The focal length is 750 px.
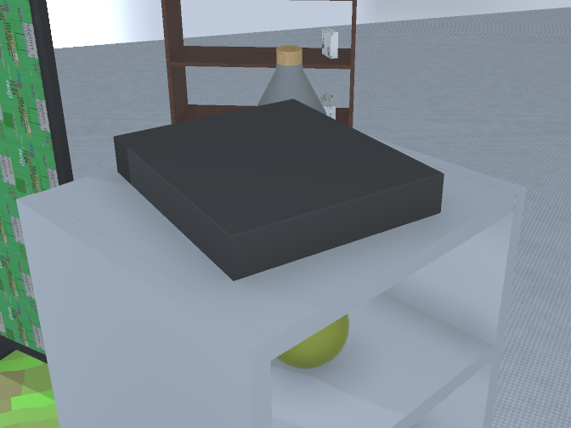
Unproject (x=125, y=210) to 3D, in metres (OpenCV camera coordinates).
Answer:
(-0.115, -0.003, 0.544)

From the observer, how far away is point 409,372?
1.952ft

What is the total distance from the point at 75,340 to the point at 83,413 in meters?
0.076

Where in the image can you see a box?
(274,183)

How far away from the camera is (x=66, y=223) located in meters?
0.525

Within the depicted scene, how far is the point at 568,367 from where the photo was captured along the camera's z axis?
208.3 cm

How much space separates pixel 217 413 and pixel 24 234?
22.8 cm

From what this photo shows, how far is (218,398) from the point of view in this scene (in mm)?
436

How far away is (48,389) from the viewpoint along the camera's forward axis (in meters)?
0.816

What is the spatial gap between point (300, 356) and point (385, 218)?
0.135 m

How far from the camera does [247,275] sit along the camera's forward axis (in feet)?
1.510

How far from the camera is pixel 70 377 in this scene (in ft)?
1.972

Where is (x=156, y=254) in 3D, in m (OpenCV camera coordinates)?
(-0.083, 0.026, 0.487)

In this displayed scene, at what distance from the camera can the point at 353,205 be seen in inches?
19.10

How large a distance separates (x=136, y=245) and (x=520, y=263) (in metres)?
2.275
